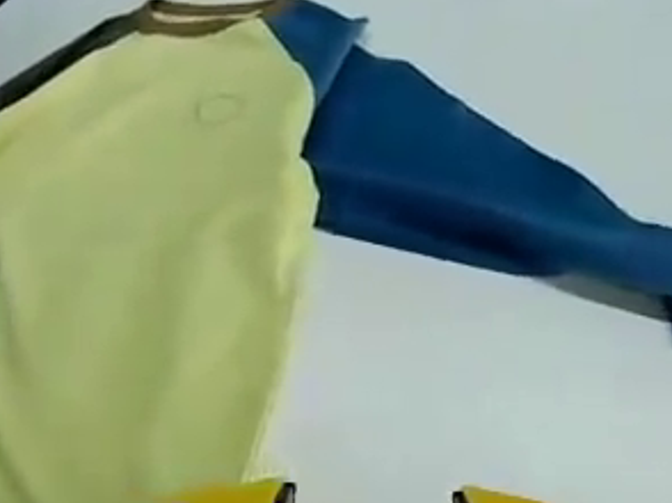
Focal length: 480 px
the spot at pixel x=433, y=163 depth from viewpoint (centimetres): 23.8
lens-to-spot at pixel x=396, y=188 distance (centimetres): 22.4
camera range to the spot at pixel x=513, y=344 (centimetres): 18.7
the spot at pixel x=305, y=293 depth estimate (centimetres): 20.8
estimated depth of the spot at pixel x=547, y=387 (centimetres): 17.5
